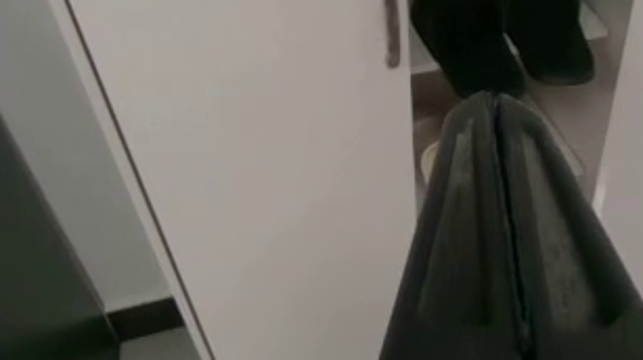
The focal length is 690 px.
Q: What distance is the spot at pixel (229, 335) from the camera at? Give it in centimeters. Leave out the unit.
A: 76.8
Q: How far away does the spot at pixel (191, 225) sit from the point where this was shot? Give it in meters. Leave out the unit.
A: 0.645
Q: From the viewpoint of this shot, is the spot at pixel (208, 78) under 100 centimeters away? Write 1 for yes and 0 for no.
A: 1
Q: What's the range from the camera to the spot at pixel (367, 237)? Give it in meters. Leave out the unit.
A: 0.708
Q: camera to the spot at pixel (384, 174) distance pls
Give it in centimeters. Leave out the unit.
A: 65.1
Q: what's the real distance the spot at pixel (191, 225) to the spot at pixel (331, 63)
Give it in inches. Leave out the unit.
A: 7.8
